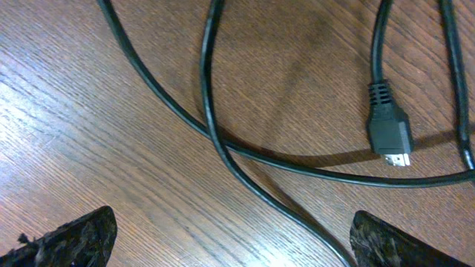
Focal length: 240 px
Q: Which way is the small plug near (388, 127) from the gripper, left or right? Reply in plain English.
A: To grasp the small plug near (388, 127), the jaws have to slide right.
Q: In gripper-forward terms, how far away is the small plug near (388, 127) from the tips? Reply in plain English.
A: The small plug near (388, 127) lies ahead of the gripper tips, along the gripper axis, by 5 cm.
